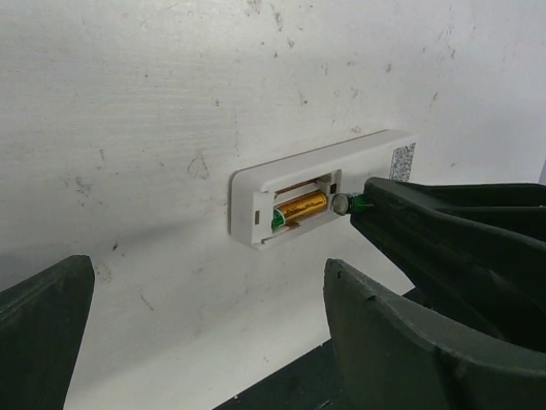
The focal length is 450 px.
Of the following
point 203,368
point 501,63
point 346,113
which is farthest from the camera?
point 501,63

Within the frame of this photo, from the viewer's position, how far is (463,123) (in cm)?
40.2

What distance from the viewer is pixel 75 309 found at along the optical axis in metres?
0.126

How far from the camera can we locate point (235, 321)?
0.245 meters

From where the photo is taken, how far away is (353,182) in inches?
9.88

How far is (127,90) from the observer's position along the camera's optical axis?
15.6cm

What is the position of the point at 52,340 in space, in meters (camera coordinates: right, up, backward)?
(-0.057, -0.035, -0.108)

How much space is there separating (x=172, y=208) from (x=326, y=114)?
0.108m

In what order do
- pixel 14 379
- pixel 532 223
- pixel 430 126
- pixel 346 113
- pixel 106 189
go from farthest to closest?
pixel 430 126, pixel 346 113, pixel 532 223, pixel 106 189, pixel 14 379

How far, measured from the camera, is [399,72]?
0.975 ft

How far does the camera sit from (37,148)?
0.138m

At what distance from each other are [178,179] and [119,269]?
44 mm

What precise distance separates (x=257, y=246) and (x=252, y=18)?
100 millimetres

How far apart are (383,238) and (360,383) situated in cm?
10.6

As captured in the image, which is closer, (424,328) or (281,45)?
(424,328)

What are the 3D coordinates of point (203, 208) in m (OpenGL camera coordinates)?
(-0.032, -0.001, -0.202)

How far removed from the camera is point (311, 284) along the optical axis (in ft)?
0.961

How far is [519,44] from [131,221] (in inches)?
16.77

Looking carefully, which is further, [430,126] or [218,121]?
[430,126]

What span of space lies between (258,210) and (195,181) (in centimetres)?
3.1

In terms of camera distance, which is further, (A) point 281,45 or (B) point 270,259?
(B) point 270,259

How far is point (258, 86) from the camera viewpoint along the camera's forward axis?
8.07 inches

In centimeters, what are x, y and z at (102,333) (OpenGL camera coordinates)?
(-7.1, -5.3, -17.8)
